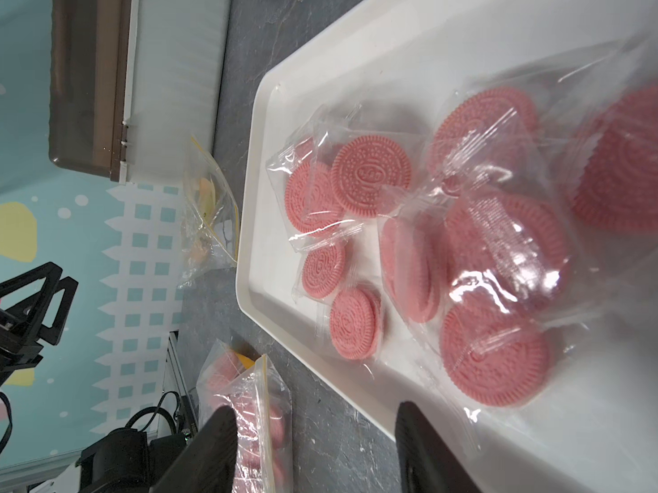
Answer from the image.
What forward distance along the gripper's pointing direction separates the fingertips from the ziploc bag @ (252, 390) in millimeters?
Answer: about 117 mm
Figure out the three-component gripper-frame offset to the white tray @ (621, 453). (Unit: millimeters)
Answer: right 103 mm, down 12 mm and forward 1 mm
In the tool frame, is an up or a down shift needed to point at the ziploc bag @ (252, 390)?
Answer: down
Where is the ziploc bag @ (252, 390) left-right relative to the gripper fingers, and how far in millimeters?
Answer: left 52 mm
